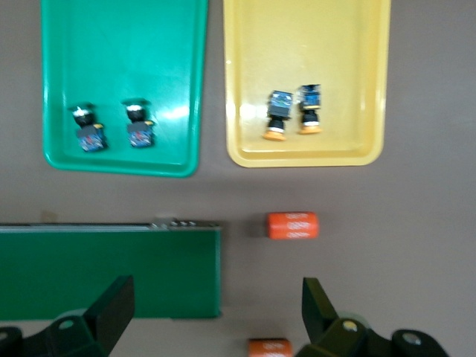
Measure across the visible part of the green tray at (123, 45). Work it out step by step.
Real size ≈ 25.4 cm
Edges: (42, 88), (201, 88)
Apparent size = 201 − 42 = 159 px
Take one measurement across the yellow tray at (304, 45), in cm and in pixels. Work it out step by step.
Real size ≈ 26.8 cm
Edges: (225, 84), (386, 84)
Apparent size = 386 − 225 = 161 px
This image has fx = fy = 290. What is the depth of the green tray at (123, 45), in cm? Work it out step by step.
Depth = focal length × real size ÷ apparent size = 290 × 25.4 ÷ 159 = 46.3 cm
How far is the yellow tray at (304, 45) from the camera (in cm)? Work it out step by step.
Depth = focal length × real size ÷ apparent size = 290 × 26.8 ÷ 161 = 48.3 cm
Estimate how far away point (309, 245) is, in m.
0.540
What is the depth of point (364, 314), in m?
0.564
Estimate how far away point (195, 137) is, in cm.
48.3
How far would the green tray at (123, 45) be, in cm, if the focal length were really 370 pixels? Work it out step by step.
Depth = focal length × real size ÷ apparent size = 370 × 25.4 ÷ 159 = 59.1 cm
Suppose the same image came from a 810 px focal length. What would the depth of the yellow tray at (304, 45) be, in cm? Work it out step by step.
Depth = focal length × real size ÷ apparent size = 810 × 26.8 ÷ 161 = 134.8 cm
